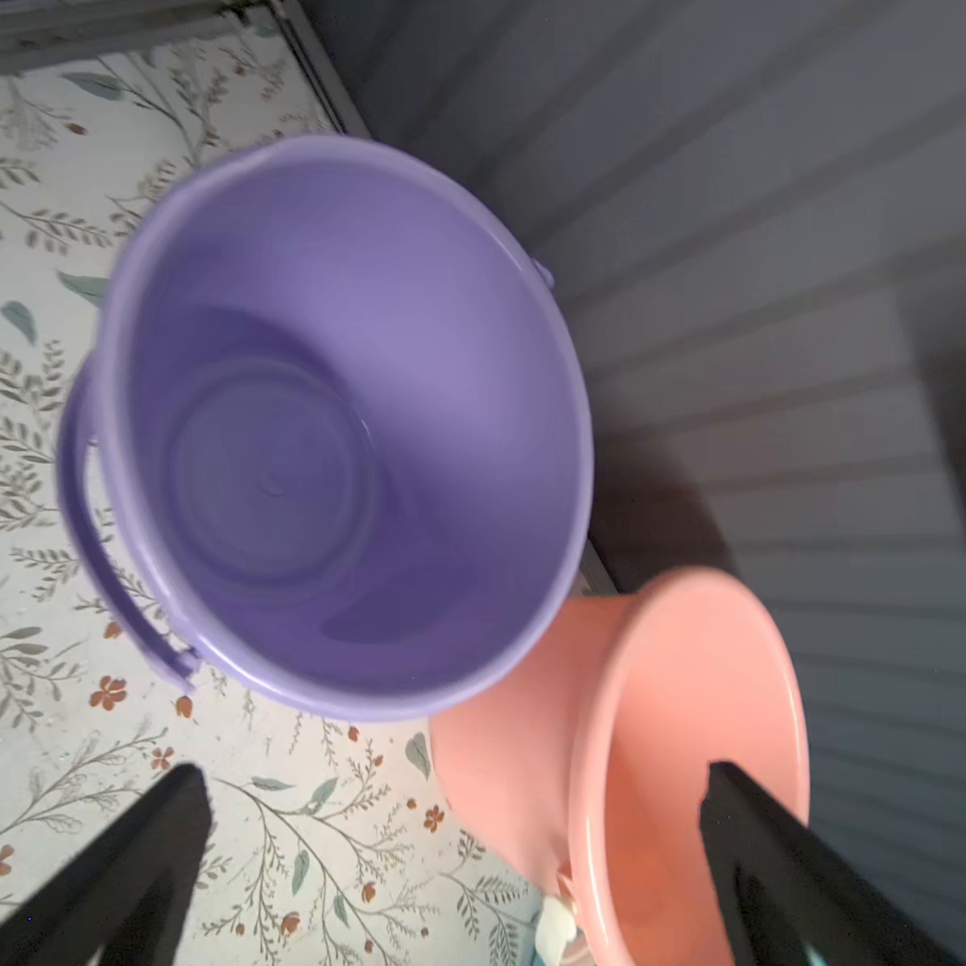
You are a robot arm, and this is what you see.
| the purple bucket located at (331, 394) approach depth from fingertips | 303 mm |
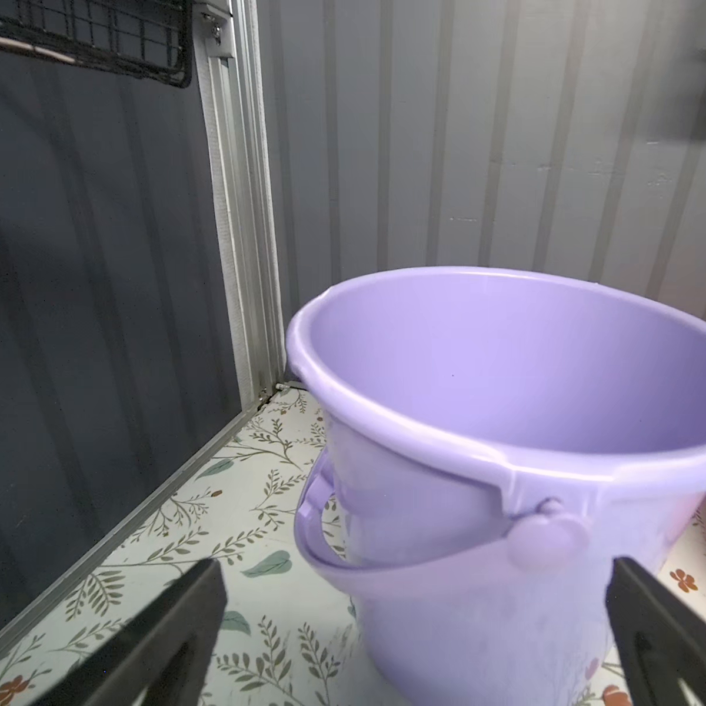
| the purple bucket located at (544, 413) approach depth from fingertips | 176 mm |
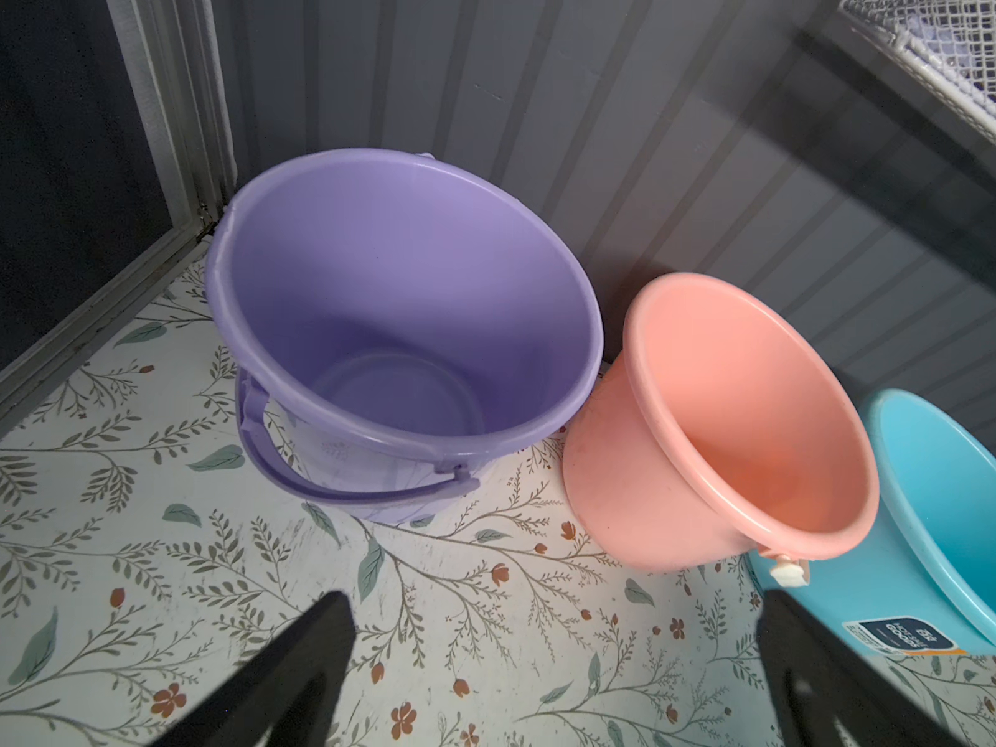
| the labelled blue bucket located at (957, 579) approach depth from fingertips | 129 mm |
